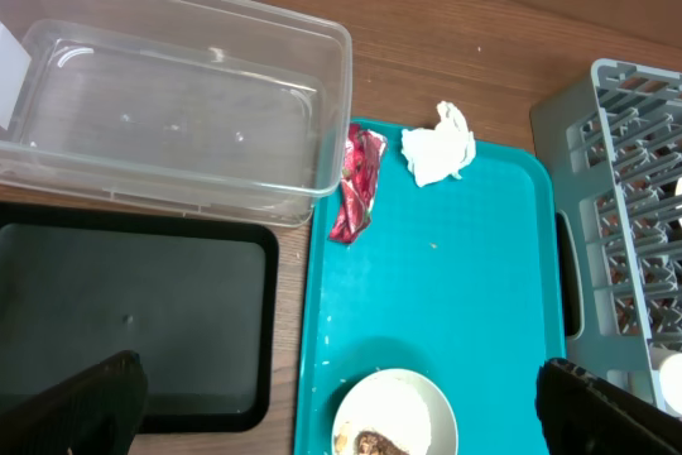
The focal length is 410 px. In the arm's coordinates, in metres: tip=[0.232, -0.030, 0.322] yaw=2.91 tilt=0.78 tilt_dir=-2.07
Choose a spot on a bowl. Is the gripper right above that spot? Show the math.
Bowl: at (385, 398)
Going straight down, the gripper lands at: (255, 355)
Error right in the image ~ 0.129 m
Error up in the image ~ -0.040 m
Image right, in the arm's axes = (cos(yaw), sin(yaw)) = (cos(2.91), sin(2.91)) = (-0.973, 0.230)
Image up, in the arm's axes = (-sin(yaw), cos(yaw)) = (-0.230, -0.973)
Move = error right * image right + error up * image up = 0.129 * (-0.973, 0.230) + (-0.040) * (-0.230, -0.973) = (-0.116, 0.069) m
Target = tip + move = (0.232, -0.030) + (-0.116, 0.069) = (0.116, 0.039) m
Length of the move = sqrt((-0.116)**2 + 0.069**2) = 0.135 m
Lined up (within 0.02 m)? 0.135 >= 0.02, so no
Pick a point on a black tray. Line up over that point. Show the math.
Black tray: at (73, 285)
Going straight down, the gripper lands at: (255, 355)
Error right in the image ~ -0.171 m
Error up in the image ~ 0.061 m
Image right, in the arm's axes = (cos(yaw), sin(yaw)) = (cos(2.91), sin(2.91)) = (-0.973, 0.230)
Image up, in the arm's axes = (-sin(yaw), cos(yaw)) = (-0.230, -0.973)
Move = error right * image right + error up * image up = -0.171 * (-0.973, 0.230) + 0.061 * (-0.230, -0.973) = (0.152, -0.099) m
Target = tip + move = (0.232, -0.030) + (0.152, -0.099) = (0.384, -0.129) m
Length of the move = sqrt(0.152**2 + (-0.099)**2) = 0.181 m
Lined up before moving (within 0.02 m)? 0.181 >= 0.02, so no
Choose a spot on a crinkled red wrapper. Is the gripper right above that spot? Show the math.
Crinkled red wrapper: at (365, 144)
Going straight down, the gripper lands at: (255, 355)
Error right in the image ~ 0.104 m
Error up in the image ~ 0.228 m
Image right, in the arm's axes = (cos(yaw), sin(yaw)) = (cos(2.91), sin(2.91)) = (-0.973, 0.230)
Image up, in the arm's axes = (-sin(yaw), cos(yaw)) = (-0.230, -0.973)
Move = error right * image right + error up * image up = 0.104 * (-0.973, 0.230) + 0.228 * (-0.230, -0.973) = (-0.154, -0.198) m
Target = tip + move = (0.232, -0.030) + (-0.154, -0.198) = (0.078, -0.228) m
Length of the move = sqrt((-0.154)**2 + (-0.198)**2) = 0.251 m
Lined up (within 0.02 m)? 0.251 >= 0.02, so no
